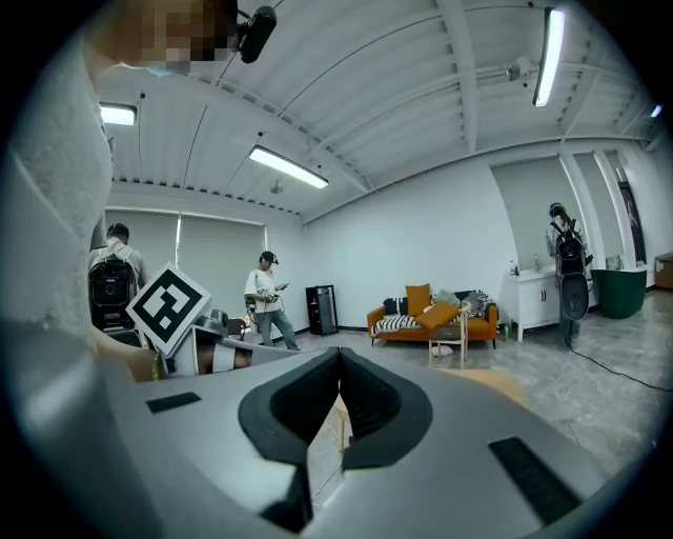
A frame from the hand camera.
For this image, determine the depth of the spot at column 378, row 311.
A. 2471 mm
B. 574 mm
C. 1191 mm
A
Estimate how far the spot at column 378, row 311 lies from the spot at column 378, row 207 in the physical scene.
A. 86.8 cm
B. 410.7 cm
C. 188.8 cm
C
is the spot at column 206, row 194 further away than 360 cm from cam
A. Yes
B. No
B
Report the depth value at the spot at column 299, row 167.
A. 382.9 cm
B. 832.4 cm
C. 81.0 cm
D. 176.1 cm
D
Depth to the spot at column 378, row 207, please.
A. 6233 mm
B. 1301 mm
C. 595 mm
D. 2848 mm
D
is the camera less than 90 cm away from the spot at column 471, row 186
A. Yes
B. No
B
